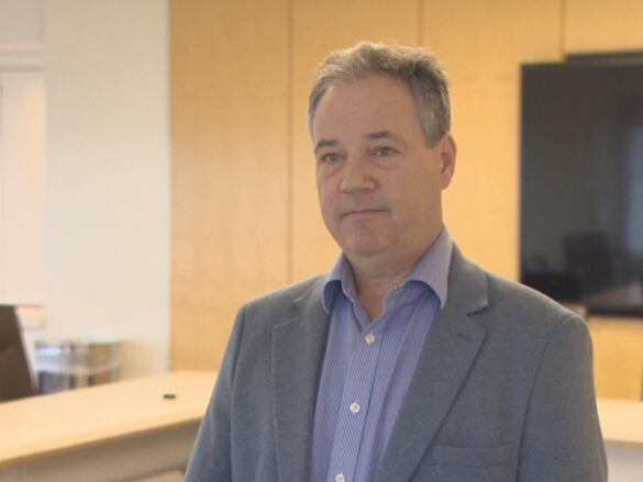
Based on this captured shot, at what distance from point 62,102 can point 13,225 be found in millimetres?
1107

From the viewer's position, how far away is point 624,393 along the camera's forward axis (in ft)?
18.8

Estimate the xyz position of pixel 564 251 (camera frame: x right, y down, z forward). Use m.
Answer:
(1.24, 0.06, 5.81)

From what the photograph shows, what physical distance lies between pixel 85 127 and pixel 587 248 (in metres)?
3.19

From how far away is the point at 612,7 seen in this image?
5687 millimetres

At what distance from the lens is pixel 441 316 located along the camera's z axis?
1.53 m

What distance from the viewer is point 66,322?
7126 millimetres

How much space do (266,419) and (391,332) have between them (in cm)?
21

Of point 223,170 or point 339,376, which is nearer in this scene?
point 339,376

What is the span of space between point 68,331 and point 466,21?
3116mm

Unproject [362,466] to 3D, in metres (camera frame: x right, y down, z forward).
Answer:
(0.05, 0.30, 1.49)

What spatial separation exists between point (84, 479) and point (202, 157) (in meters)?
3.15

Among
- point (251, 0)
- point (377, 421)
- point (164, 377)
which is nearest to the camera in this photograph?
point (377, 421)

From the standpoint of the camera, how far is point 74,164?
711 cm

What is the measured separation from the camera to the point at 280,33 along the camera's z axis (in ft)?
21.5

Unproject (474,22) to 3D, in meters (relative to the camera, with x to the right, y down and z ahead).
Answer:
(0.81, -1.16, 6.01)

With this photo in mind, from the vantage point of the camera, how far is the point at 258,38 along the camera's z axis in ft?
21.7

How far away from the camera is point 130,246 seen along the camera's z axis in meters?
7.01

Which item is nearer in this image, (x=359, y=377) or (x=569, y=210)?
(x=359, y=377)

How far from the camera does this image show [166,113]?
22.7ft

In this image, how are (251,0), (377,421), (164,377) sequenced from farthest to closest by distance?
1. (251,0)
2. (164,377)
3. (377,421)

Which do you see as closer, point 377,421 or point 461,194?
point 377,421

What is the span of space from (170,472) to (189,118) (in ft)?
9.86
